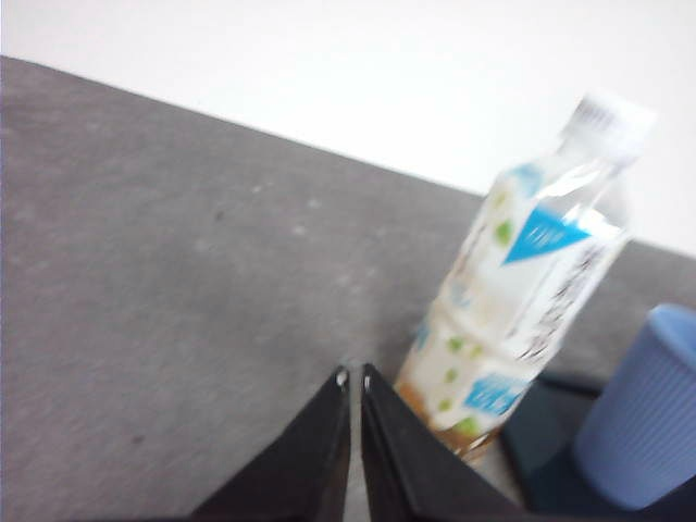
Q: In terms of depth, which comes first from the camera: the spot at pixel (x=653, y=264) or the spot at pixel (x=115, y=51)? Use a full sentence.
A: Weighing the spot at pixel (x=653, y=264) against the spot at pixel (x=115, y=51) for camera distance, the nearer is the spot at pixel (x=115, y=51).
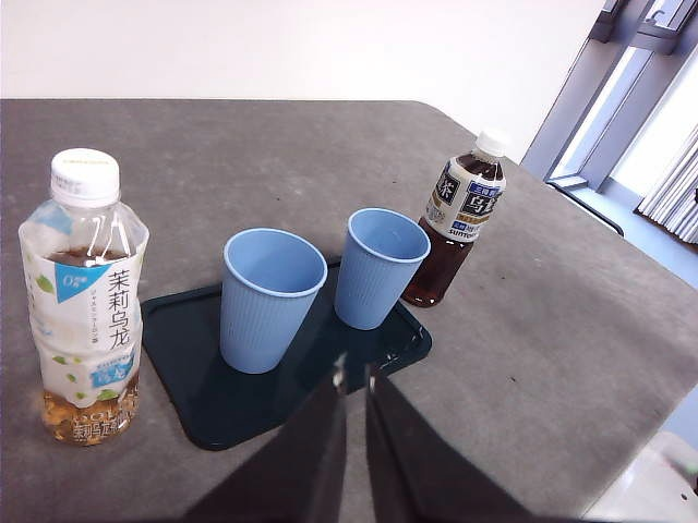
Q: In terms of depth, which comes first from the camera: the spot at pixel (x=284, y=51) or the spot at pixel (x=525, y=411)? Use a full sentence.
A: Weighing the spot at pixel (x=284, y=51) against the spot at pixel (x=525, y=411) for camera distance, the nearer is the spot at pixel (x=525, y=411).
